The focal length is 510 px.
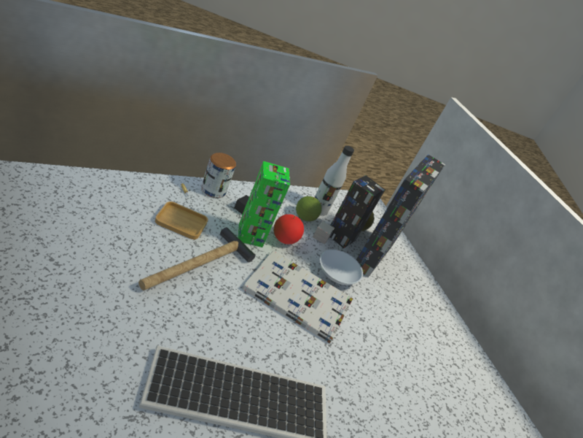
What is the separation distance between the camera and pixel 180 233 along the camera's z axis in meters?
1.286

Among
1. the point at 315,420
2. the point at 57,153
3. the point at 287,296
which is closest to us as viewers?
the point at 315,420

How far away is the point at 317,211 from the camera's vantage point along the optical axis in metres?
1.485

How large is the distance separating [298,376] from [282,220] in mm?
434

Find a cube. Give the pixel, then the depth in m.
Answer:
(323, 232), 1.450 m

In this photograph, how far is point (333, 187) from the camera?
1.507 meters

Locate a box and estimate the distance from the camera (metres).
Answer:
(398, 213), 1.300 metres

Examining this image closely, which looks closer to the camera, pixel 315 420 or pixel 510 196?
pixel 315 420

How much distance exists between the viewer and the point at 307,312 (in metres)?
1.218

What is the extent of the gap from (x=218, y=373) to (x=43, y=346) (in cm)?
32.6

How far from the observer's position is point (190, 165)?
184.6 centimetres

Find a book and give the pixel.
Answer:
(299, 296)

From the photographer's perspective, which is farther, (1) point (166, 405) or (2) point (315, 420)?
(2) point (315, 420)

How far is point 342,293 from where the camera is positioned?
1.311 metres

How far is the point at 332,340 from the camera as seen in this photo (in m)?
1.198

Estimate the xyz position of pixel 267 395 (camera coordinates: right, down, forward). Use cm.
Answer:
(-4.8, 34.5, 100.4)

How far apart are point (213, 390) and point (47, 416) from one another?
0.283 metres

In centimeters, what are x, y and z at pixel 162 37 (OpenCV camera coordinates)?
(-37.9, -53.0, 150.0)

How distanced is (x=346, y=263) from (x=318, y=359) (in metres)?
0.346

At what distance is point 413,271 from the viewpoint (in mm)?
1524

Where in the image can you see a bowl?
(340, 267)
